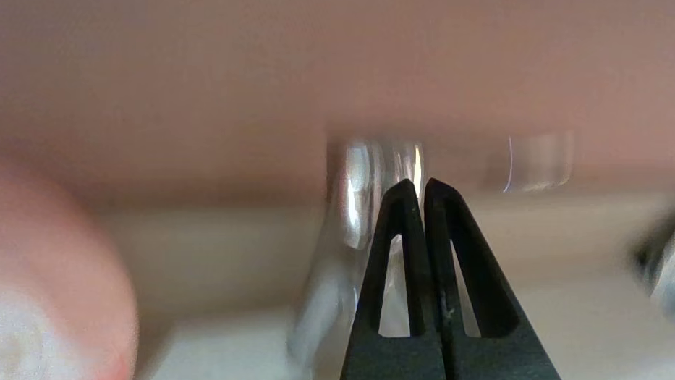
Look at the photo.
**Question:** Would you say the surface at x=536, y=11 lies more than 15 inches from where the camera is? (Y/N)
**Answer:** N

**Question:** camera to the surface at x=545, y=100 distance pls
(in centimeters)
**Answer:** 25.8 centimeters

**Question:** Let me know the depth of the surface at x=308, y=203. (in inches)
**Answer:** 10.2 inches

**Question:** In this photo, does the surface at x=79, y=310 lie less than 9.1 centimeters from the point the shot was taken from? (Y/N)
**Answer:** N

